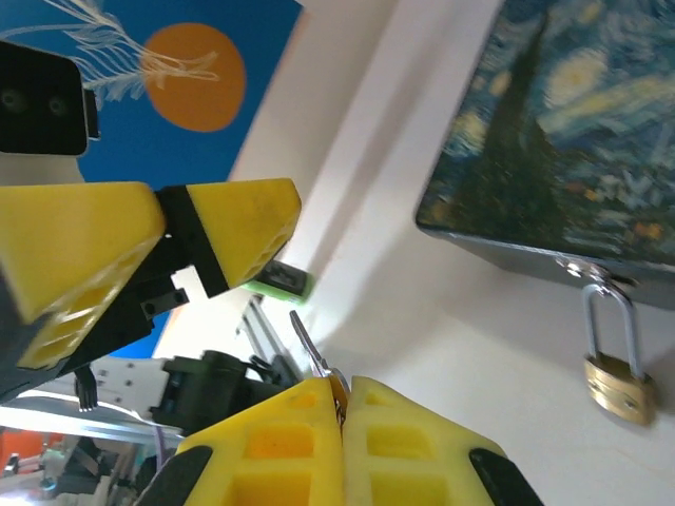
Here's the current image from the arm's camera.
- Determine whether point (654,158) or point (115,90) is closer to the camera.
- Point (654,158)
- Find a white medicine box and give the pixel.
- No white medicine box visible
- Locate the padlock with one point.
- (619,387)
